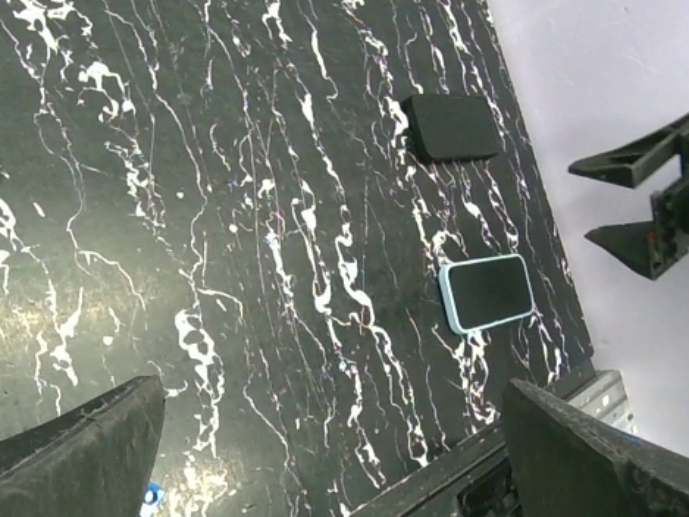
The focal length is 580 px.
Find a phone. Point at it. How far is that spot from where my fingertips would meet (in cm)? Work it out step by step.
Where the fingertips would meet: at (331, 392), depth ~ 14.9 cm
Phone: at (485, 291), depth ~ 64.9 cm
Forward = object depth - fingertip depth = 64.9 - 14.9 = 50.0 cm
Right of the fingertips ~ 16.7 cm
Down from the fingertips ~ -5.2 cm
Distance = sqrt(forward**2 + right**2 + down**2) = sqrt(50.0**2 + 16.7**2 + (-5.2)**2) = 53.0 cm
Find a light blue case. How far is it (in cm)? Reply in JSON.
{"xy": [511, 257], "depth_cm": 69.0}
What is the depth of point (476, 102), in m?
0.71
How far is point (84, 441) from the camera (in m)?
0.10
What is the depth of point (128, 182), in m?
0.41
